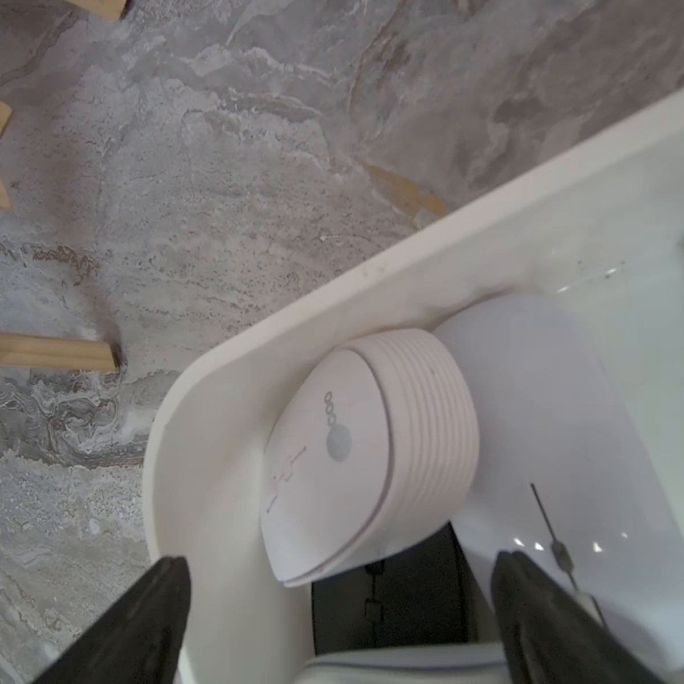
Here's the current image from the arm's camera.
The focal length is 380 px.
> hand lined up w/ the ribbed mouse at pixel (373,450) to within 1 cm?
No.
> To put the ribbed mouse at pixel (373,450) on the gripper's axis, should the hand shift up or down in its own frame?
Up.
